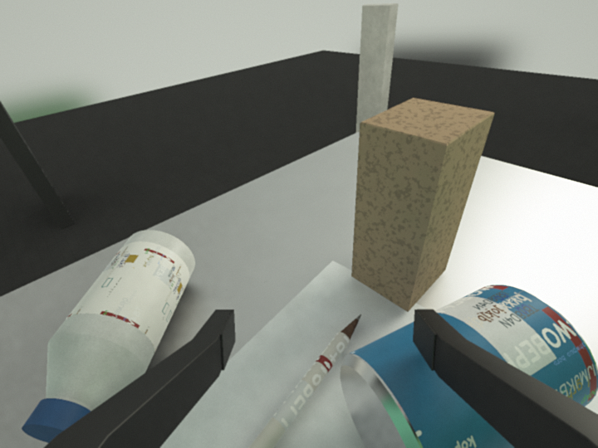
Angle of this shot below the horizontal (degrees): 37 degrees
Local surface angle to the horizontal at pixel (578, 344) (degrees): 35 degrees
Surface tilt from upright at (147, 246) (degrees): 76 degrees
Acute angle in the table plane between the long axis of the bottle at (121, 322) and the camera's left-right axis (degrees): 86 degrees
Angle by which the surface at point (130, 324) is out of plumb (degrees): 39 degrees
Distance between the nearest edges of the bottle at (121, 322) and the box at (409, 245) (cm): 14.0 cm
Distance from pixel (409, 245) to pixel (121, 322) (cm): 19.6 cm
